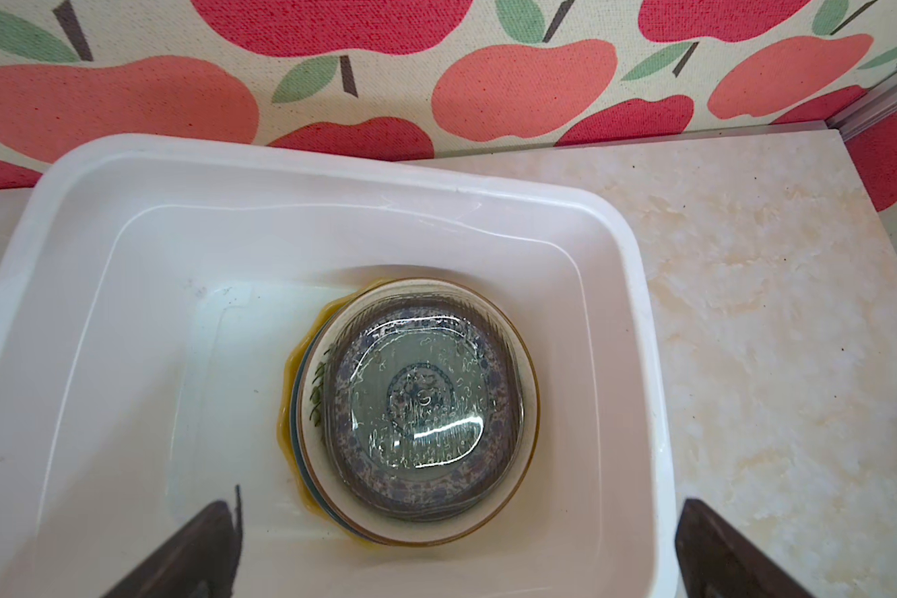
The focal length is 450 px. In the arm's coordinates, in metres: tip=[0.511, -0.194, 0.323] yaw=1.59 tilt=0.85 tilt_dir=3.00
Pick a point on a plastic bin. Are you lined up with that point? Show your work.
Plastic bin: pixel (29, 357)
Where the gripper would land if it went straight down: (384, 472)
Gap right in the picture: about -0.175 m
Gap up in the picture: about 0.052 m
Picture right, in the arm's axes = (cos(yaw), sin(yaw)) = (cos(1.59), sin(1.59)) = (-0.019, 1.000)
Picture up, in the arm's axes = (-sin(yaw), cos(yaw)) = (-1.000, -0.019)
Move = gap right * picture right + gap up * picture up = -0.175 * (-0.019, 1.000) + 0.052 * (-1.000, -0.019) = (-0.049, -0.176) m
Goal = tip + move = (0.511, -0.194) + (-0.049, -0.176) = (0.462, -0.370) m
Distance to move = sqrt((-0.049)^2 + (-0.176)^2) = 0.183 m
Lined up (within 0.02 m)? 0.183 >= 0.02, so no
